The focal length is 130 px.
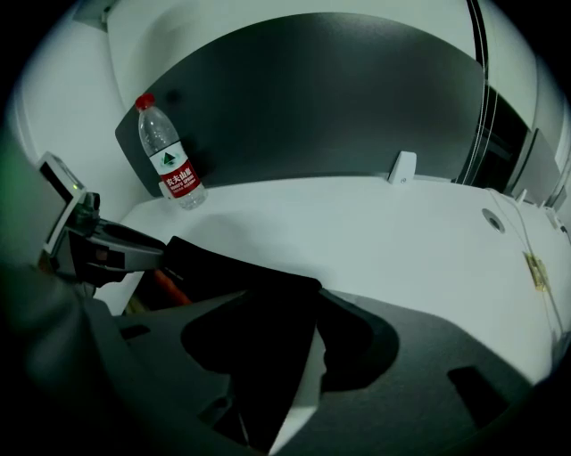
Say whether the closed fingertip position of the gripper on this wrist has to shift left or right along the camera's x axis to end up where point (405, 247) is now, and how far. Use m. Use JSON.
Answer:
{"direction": "right", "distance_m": 0.139}

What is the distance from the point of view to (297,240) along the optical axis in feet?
0.502

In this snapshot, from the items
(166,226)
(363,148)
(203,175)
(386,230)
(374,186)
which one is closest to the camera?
(386,230)

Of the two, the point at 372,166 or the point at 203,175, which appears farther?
the point at 203,175

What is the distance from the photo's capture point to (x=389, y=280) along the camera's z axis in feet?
0.334

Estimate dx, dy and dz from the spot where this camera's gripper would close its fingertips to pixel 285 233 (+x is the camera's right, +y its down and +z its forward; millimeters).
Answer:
(5, -41, 56)

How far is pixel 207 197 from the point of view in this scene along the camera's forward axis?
0.261 meters

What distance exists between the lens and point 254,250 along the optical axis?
152 millimetres

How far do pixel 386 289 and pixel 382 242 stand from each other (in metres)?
0.053

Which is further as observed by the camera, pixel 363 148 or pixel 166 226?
pixel 166 226

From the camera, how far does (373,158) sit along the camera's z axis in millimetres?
186

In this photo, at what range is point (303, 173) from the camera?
233mm

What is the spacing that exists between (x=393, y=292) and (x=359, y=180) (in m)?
0.188

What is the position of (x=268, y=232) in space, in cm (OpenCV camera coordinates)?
(-2.3, 1.0, 16.8)

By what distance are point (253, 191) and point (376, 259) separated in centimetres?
21.5

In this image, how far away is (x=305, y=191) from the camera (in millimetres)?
215

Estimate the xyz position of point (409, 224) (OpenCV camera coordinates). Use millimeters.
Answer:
(158, 1, 137)

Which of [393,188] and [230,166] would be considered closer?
[393,188]

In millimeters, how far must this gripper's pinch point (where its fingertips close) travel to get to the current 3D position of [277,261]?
35

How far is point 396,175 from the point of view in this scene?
7.23 inches

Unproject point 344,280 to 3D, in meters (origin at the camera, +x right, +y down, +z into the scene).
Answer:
(0.053, 0.052, 0.112)

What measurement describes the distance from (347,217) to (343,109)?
0.497 feet

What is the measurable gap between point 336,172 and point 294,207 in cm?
10.5

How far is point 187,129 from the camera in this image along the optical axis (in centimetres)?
18.0

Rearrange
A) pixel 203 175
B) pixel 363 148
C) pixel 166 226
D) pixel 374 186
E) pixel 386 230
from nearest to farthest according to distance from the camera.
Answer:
pixel 386 230
pixel 363 148
pixel 374 186
pixel 166 226
pixel 203 175

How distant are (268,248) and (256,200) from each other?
0.328ft
